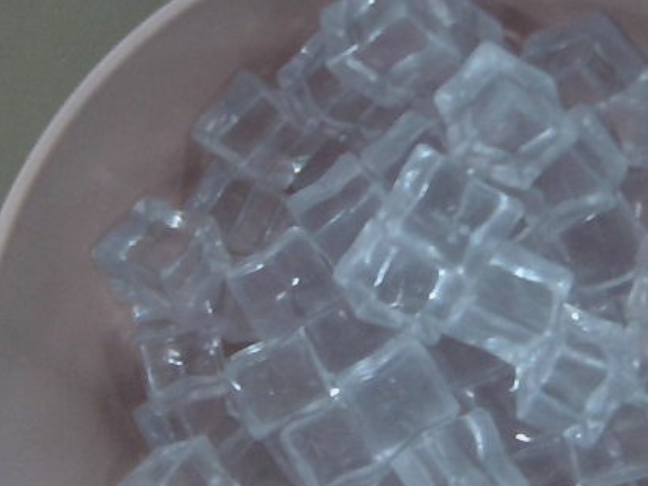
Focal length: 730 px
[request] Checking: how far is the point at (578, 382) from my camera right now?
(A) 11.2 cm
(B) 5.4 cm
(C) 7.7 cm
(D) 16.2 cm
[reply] D
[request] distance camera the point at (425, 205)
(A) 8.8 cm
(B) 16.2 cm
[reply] B
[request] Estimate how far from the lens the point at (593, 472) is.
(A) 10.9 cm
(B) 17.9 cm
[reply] B
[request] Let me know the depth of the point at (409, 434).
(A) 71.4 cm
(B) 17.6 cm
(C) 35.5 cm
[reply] B
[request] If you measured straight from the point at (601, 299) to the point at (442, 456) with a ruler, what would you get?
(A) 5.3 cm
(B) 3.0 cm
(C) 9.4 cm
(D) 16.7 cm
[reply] A
